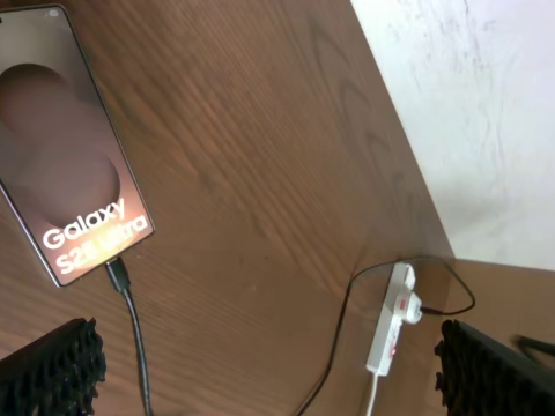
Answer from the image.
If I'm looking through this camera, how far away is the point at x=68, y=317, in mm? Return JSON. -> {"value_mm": 256}
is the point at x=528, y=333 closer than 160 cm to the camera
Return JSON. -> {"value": true}
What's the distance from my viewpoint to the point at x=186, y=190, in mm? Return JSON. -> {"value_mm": 324}
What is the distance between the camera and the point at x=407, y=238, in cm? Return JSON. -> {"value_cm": 77.3}
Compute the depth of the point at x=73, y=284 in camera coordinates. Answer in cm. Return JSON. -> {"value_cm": 25.6}
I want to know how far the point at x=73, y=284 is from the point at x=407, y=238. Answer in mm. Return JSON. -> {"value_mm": 659}
